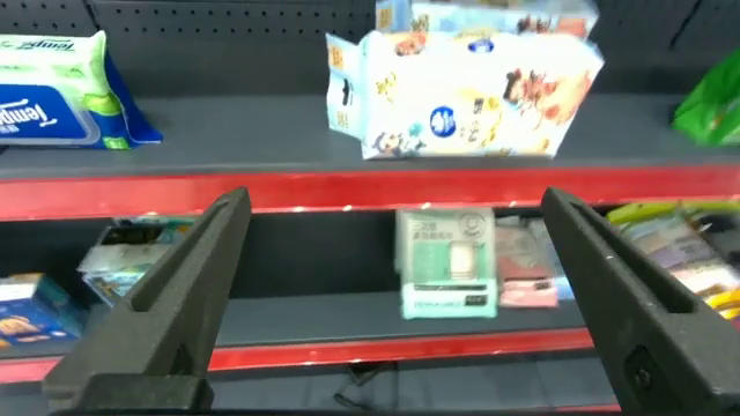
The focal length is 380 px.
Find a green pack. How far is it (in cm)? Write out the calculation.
Position in the image: (445, 255)
Edge pixels: (397, 266), (494, 262)
Size in pixels = sqrt((494 - 397)^2 + (266 - 262)^2) = 97 px
Actual size: about 18.0 cm
Depth = focal length * actual size / size in pixels = 380 * 18.0 / 97 = 70.5 cm
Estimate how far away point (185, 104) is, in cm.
43.1
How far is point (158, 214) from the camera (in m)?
0.368
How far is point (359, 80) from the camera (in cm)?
34.8
